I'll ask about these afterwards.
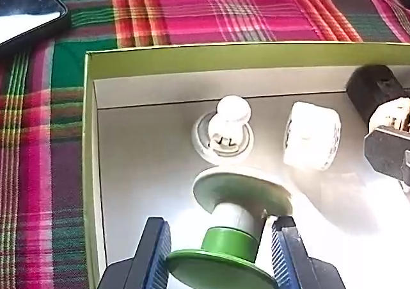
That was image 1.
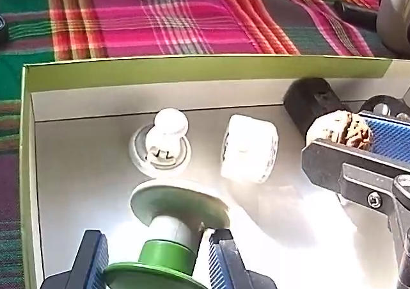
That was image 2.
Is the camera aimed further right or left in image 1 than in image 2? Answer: left
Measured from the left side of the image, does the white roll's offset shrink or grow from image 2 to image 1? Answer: grow
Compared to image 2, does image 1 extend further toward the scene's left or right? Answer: left
